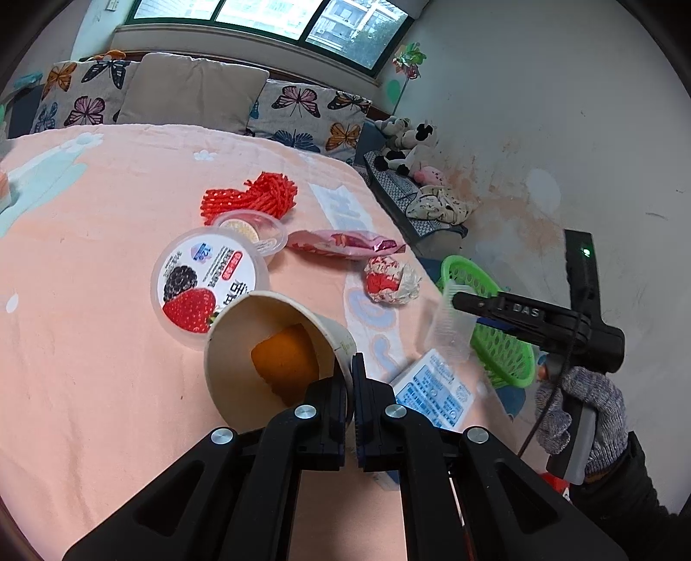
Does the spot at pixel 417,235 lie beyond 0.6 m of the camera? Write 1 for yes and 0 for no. 1
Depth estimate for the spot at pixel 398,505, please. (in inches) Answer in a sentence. The z-distance from the camera to the spot at pixel 398,505 is 5.9 in.
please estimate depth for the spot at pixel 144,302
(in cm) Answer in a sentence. The z-distance from the camera to the spot at pixel 144,302 is 16.4 cm.
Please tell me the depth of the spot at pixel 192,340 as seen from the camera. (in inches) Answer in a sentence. The distance between the lens and the spot at pixel 192,340 is 6.6 in.
